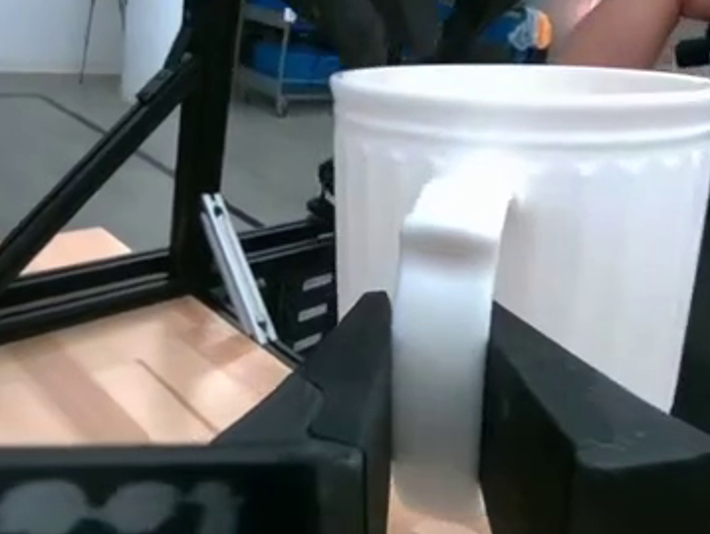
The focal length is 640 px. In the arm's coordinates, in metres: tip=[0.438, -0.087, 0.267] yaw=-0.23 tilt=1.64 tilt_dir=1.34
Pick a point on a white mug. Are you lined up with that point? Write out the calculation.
White mug: at (522, 169)
Spot straight below the gripper: (434, 324)
Error right in the image ≈ 0.010 m
Error up in the image ≈ 0.003 m
Image right, in the arm's axes = (cos(yaw), sin(yaw)) = (cos(-0.23), sin(-0.23)) = (0.974, -0.228)
Image up, in the arm's axes = (-sin(yaw), cos(yaw)) = (0.228, 0.974)
Move = error right × image right + error up × image up = 0.010 × (0.974, -0.228) + 0.003 × (0.228, 0.974) = (0.010, 0.001) m
Goal = tip + move = (0.438, -0.087) + (0.010, 0.001) = (0.448, -0.086) m
Distance to move = √(0.010² + 0.001²) = 0.010 m
Lined up (within 0.02 m)? 0.010 < 0.02, so yes
